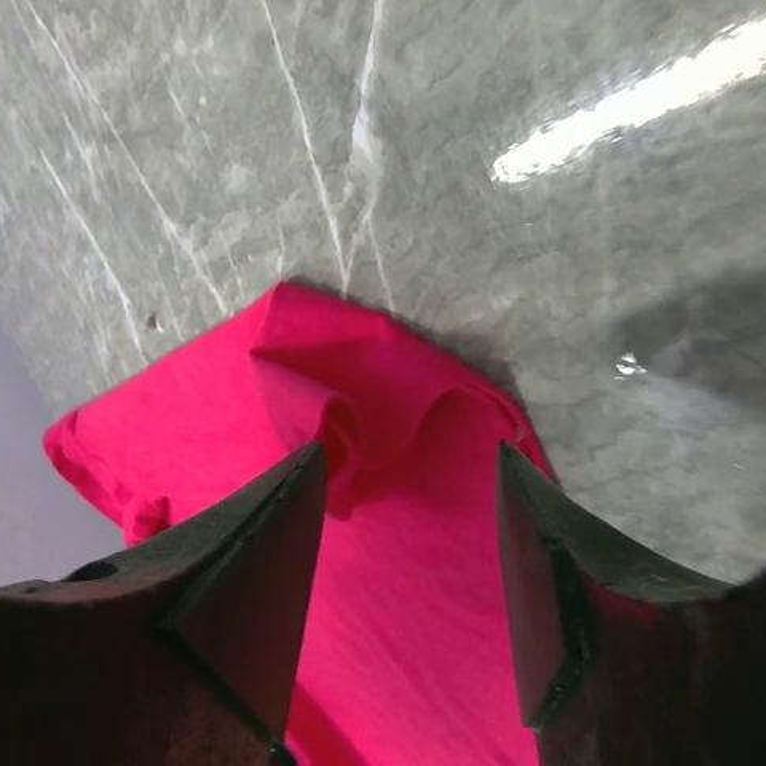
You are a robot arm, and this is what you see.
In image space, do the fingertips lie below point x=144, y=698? no
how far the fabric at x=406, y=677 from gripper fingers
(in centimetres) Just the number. 24.2
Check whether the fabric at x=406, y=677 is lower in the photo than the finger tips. yes
